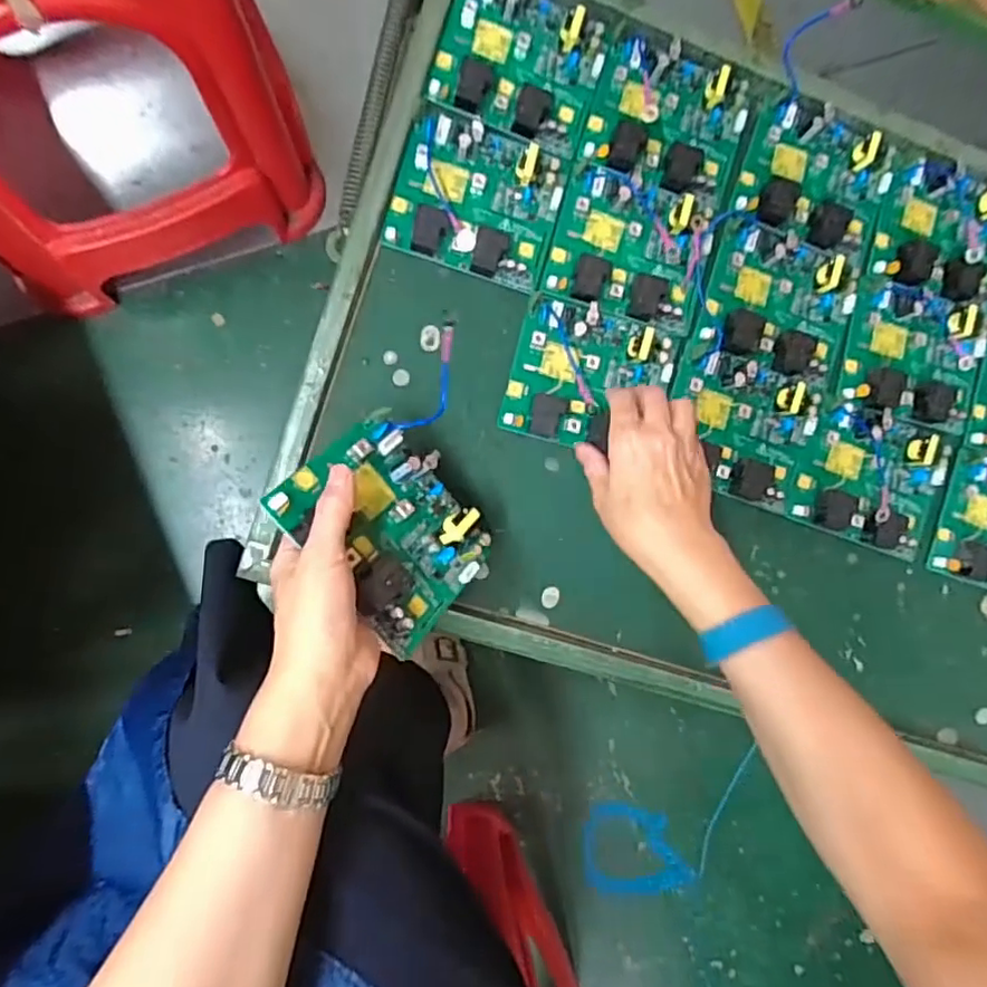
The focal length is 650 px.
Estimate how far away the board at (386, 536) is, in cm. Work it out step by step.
Endpoints: (307, 461), (447, 611)
Actual size ≈ 13.3 cm
Size in pixels = √((447 - 307)² + (611 - 461)²) = 205 px
Depth = focal length · actual size / size in pixels = 650 · 13.3 / 205 = 42.2 cm
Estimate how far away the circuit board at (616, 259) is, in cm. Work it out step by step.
Endpoints: (554, 228), (703, 271)
Actual size ≈ 12.7 cm
Size in pixels = √((703 - 554)² + (271 - 228)²) = 155 px
Depth = focal length · actual size / size in pixels = 650 · 12.7 / 155 = 53.3 cm
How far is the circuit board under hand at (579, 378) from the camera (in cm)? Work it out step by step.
Endpoints: (517, 342), (671, 383)
Actual size ≈ 13.0 cm
Size in pixels = √((671 - 517)² + (383 - 342)²) = 159 px
Depth = focal length · actual size / size in pixels = 650 · 13.0 / 159 = 53.1 cm
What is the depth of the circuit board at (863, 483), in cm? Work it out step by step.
Endpoints: (803, 456), (935, 507)
Actual size ≈ 12.2 cm
Size in pixels = √((935 - 803)² + (507 - 456)²) = 142 px
Depth = focal length · actual size / size in pixels = 650 · 12.2 / 142 = 55.8 cm
